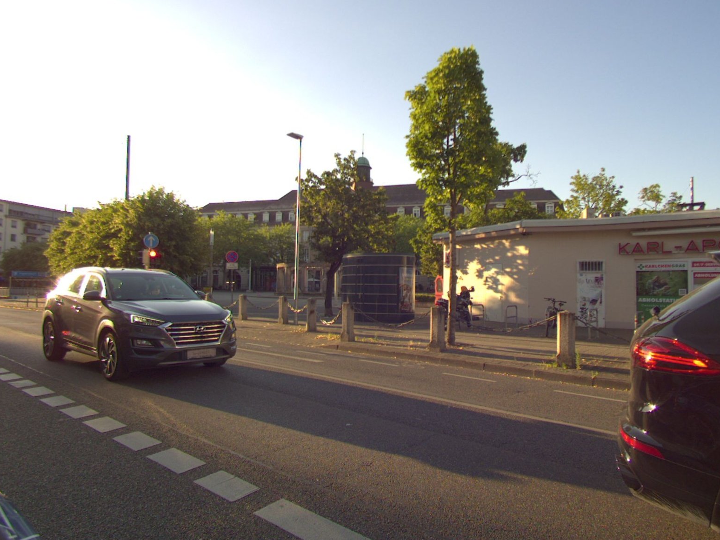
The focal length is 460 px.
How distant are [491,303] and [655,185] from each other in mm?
28285

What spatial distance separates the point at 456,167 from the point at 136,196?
25419mm

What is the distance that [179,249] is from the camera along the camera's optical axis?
31.3 metres

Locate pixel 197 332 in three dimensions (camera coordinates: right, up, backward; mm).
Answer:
(-2459, -931, -7064)

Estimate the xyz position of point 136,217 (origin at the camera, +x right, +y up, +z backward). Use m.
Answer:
(-13.46, 3.05, -27.87)

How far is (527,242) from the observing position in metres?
18.4

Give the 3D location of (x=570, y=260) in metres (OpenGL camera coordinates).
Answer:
(8.08, 0.35, -17.72)

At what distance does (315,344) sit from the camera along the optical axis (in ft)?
41.6

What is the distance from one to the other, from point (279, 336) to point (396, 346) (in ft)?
14.5

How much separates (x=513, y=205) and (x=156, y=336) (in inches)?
1014

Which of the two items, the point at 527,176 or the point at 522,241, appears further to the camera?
the point at 527,176

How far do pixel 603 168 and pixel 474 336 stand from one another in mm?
24918

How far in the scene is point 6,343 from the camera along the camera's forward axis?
1066 cm

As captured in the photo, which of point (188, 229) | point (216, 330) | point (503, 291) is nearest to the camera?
point (216, 330)

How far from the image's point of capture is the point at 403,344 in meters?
12.0

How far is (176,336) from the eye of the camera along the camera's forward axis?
6.85 metres

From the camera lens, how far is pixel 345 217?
2158 cm

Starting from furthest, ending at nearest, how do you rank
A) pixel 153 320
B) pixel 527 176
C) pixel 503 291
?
pixel 527 176
pixel 503 291
pixel 153 320

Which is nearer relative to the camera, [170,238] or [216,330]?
[216,330]

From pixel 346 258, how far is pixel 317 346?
7.37 metres

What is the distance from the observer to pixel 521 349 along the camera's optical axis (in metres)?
11.1

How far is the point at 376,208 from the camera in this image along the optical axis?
22.6 m

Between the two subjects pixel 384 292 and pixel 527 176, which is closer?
pixel 384 292
